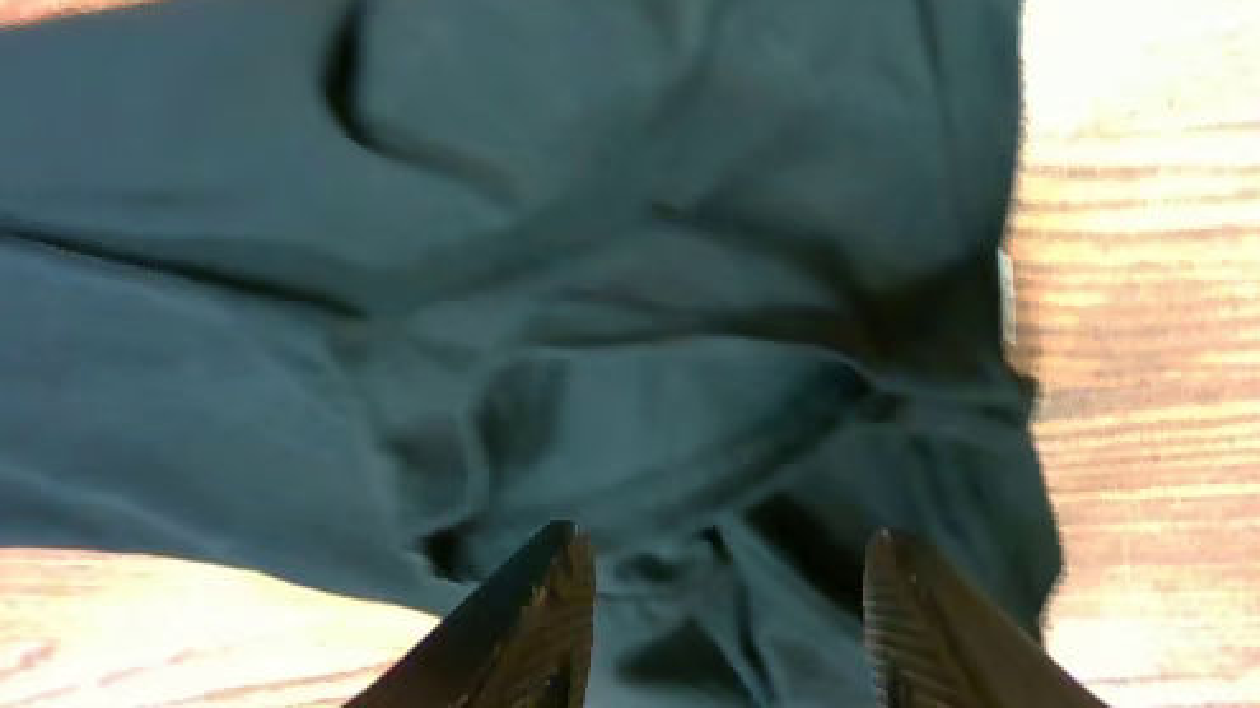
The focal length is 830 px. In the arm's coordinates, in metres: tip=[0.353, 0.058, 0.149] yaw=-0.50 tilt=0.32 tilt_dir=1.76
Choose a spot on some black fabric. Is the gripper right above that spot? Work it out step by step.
Black fabric: pixel (454, 255)
Spot straight below the gripper: (836, 286)
Gap right in the image ≈ -0.129 m
Gap up in the image ≈ 0.004 m
Image right, in the arm's axes = (cos(yaw), sin(yaw)) = (cos(-0.50), sin(-0.50)) = (0.878, -0.479)
Image up, in the arm's axes = (-sin(yaw), cos(yaw)) = (0.479, 0.878)
Move = gap right × image right + gap up × image up = -0.129 × (0.878, -0.479) + 0.004 × (0.479, 0.878) = (-0.111, 0.065) m
New position = tip + move = (0.353, 0.058) + (-0.111, 0.065) = (0.242, 0.123) m
Distance to move = √((-0.111)² + 0.065²) = 0.129 m
Lined up (within 0.02 m)? 0.129 ≥ 0.02, so no
